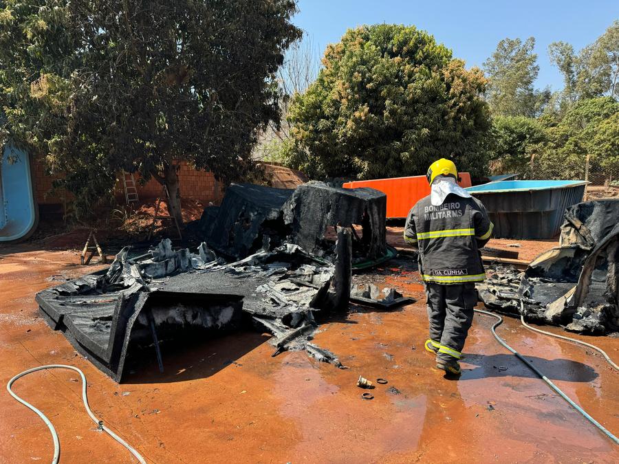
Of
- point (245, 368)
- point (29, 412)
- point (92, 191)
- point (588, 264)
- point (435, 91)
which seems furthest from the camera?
point (435, 91)

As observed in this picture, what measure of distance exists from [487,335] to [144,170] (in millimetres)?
10243

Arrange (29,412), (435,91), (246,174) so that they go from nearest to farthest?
(29,412), (246,174), (435,91)

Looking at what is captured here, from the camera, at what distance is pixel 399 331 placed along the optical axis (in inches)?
181

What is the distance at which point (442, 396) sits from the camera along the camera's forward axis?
3.09 meters

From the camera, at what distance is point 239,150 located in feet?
39.9

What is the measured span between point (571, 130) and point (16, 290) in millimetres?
27289

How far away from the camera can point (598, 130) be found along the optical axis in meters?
21.7

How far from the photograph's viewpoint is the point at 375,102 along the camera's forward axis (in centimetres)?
1677

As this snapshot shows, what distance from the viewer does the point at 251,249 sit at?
7.95m

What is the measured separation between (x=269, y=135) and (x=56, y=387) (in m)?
34.5

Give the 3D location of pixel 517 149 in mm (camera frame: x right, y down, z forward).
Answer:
(12181, -4832, 23141)

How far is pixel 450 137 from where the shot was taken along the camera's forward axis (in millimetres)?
16406

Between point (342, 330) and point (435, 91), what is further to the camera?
point (435, 91)

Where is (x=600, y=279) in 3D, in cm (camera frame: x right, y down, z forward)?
(398, 65, 541)

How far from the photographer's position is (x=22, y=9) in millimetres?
10258

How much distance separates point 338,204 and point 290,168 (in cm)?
1476

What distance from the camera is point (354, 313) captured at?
5309 mm

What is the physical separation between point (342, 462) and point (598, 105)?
99.3 feet

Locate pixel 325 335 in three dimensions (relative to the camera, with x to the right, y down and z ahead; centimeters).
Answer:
(18, 117, 447)

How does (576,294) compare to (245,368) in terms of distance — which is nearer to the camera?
(245,368)

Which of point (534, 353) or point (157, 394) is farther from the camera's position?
point (534, 353)

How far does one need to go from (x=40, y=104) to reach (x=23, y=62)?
6.74 ft
